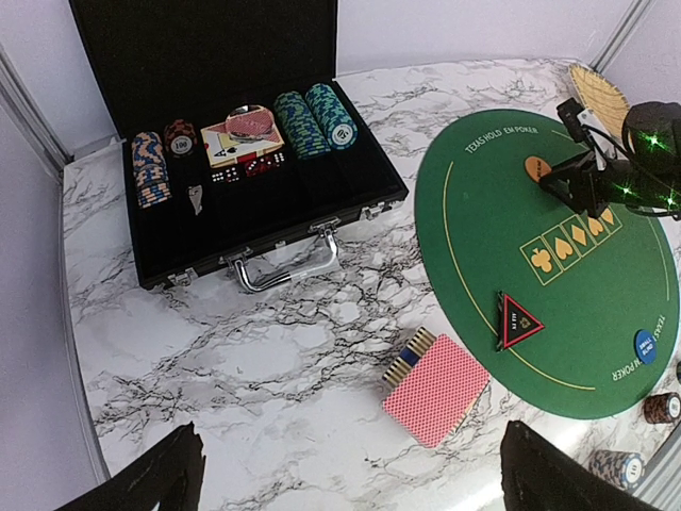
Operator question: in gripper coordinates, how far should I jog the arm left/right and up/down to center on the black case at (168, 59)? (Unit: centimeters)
20.0 cm left, then 15.9 cm up
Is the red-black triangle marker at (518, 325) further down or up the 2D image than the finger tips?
up
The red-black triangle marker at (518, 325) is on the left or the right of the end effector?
right
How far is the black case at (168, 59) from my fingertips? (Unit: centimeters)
41.1 cm
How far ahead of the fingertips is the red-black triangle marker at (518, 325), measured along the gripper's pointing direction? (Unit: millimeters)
234 mm
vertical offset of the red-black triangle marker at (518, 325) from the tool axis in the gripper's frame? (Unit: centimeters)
12.3 cm down
